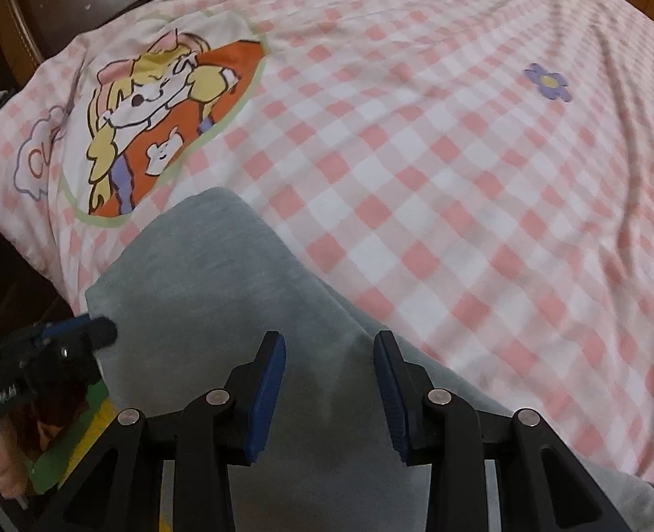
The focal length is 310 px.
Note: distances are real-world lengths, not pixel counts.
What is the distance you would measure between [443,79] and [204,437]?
0.264 meters

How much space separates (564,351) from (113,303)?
25.8 cm

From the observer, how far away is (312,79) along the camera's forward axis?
211mm

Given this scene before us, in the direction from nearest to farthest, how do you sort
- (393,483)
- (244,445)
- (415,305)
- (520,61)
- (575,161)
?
(244,445)
(393,483)
(415,305)
(575,161)
(520,61)

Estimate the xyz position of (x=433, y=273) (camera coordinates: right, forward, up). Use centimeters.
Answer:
(5.3, 14.6, -0.4)

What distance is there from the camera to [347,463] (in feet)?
0.368

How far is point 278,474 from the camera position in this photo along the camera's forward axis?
0.114 meters

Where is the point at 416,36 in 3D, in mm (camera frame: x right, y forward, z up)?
(87, 224, 223)

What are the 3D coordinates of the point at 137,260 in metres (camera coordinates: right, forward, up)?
(-0.115, 0.159, 0.003)

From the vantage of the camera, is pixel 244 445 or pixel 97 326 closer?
pixel 244 445

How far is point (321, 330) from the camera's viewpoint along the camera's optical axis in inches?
5.26

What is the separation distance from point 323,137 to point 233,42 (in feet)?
0.616

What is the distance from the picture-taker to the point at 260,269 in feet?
0.484

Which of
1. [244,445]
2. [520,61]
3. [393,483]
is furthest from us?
[520,61]

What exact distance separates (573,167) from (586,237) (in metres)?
0.061

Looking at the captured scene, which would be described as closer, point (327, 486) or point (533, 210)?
point (327, 486)

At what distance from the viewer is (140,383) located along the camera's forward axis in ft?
0.444

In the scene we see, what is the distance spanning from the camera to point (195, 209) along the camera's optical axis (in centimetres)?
16.4

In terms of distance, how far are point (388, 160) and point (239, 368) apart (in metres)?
0.143

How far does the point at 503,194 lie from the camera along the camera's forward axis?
158mm

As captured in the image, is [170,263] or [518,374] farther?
[170,263]

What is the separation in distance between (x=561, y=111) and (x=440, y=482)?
11.32 inches

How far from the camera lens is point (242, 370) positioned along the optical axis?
93mm
